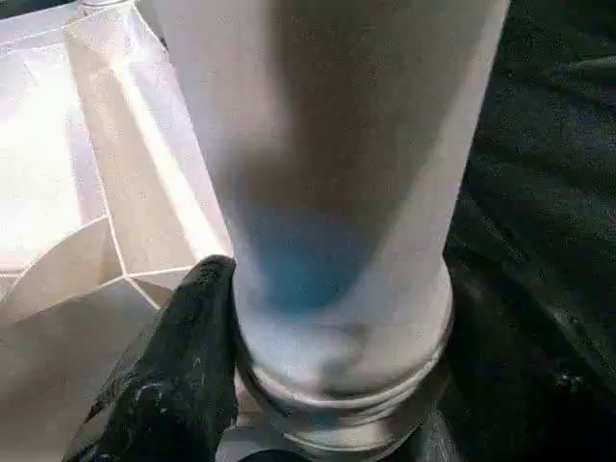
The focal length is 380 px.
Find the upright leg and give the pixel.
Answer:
(327,172)

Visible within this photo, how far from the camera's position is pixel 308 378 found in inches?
3.11

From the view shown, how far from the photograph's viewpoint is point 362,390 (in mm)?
79
